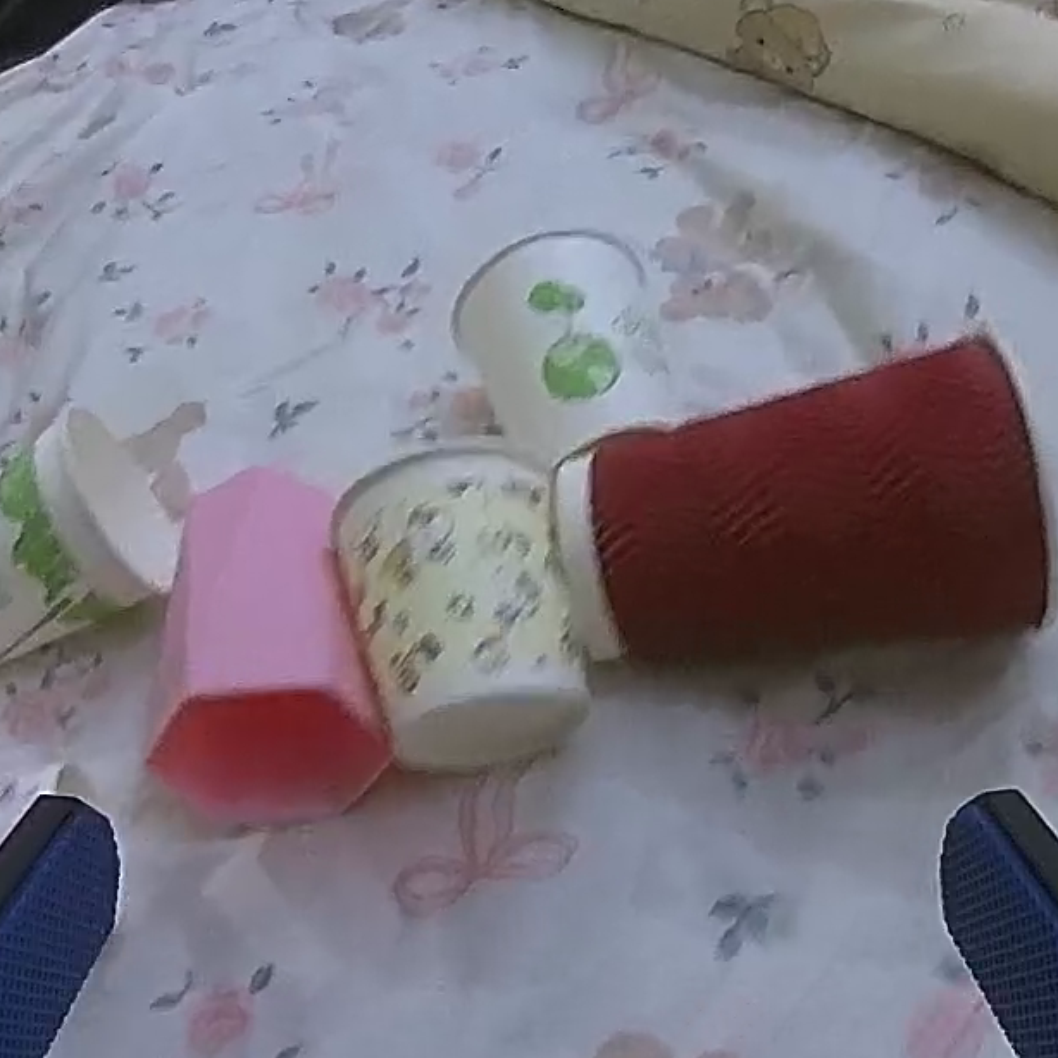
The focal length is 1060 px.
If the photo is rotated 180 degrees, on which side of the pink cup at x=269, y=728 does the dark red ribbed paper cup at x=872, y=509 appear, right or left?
left

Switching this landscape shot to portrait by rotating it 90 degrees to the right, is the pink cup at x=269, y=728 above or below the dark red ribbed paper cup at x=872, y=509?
above

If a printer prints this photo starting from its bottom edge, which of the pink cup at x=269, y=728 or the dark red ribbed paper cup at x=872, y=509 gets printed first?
the pink cup

